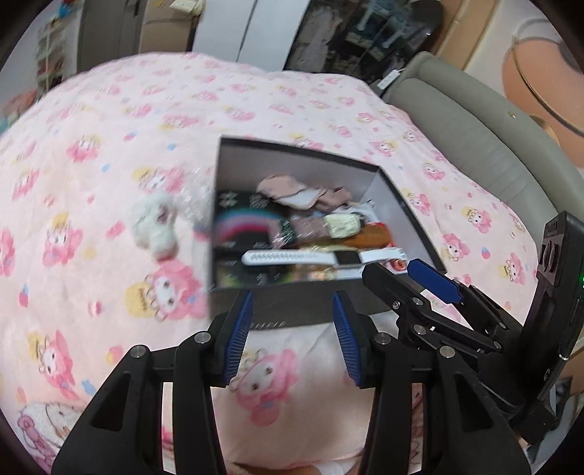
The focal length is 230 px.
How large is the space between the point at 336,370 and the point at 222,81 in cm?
89.7

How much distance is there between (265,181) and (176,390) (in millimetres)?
344

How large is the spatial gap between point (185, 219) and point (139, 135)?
0.27 metres

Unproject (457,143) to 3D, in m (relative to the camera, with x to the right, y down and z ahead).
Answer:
(0.761, -0.439, 0.749)

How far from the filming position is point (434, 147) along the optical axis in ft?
2.44

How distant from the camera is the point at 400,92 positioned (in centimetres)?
103.6

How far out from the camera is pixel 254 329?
24.4 centimetres

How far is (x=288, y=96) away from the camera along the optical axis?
0.74 metres

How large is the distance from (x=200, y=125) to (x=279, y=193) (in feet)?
0.96

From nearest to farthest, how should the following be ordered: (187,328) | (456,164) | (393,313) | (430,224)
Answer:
(187,328)
(393,313)
(430,224)
(456,164)

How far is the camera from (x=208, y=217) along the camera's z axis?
0.30 meters

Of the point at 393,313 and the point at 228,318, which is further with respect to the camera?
the point at 393,313

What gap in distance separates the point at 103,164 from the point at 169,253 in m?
0.25

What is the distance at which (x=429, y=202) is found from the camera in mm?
533

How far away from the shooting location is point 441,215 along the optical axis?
502 mm

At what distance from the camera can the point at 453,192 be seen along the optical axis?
0.53 meters

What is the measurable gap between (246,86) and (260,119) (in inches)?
10.55

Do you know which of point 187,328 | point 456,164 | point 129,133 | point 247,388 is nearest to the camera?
point 247,388

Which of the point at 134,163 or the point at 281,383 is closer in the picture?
the point at 281,383

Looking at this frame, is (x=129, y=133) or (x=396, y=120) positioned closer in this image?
(x=129, y=133)

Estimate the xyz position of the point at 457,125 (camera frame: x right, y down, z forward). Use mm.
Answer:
(795, -544, 750)

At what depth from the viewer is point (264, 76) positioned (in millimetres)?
774

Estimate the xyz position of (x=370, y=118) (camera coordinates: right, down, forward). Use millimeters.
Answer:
(315, -477, 759)
